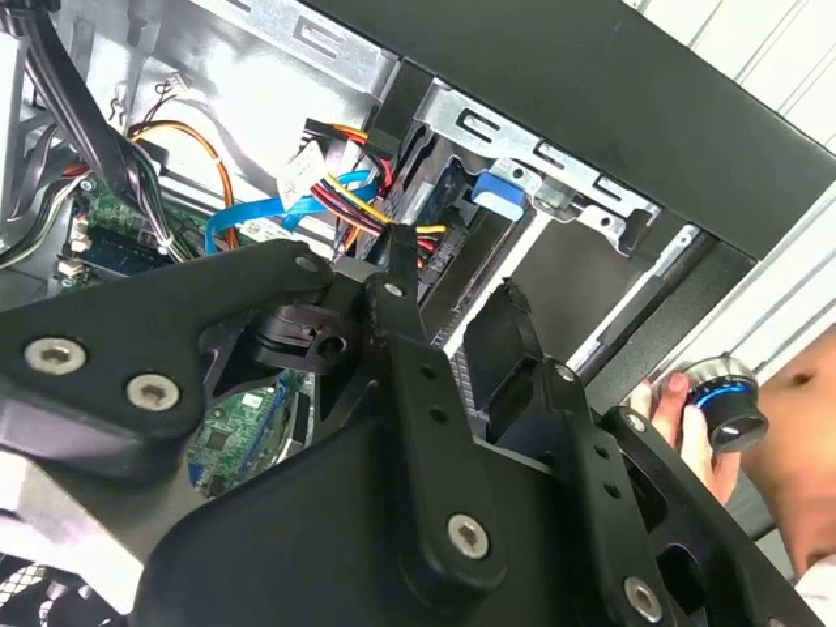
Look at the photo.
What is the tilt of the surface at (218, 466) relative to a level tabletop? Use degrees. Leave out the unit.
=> 1
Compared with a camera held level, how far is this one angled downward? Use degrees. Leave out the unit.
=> 56
